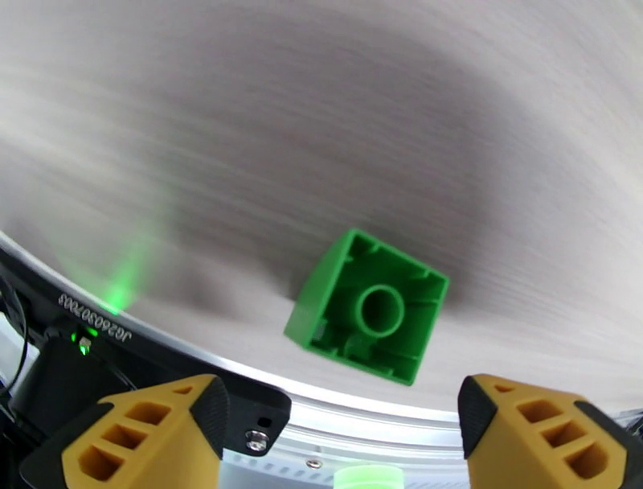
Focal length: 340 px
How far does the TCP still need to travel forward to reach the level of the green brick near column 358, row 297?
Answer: 0.008m.
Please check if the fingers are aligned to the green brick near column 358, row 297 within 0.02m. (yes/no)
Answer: No.
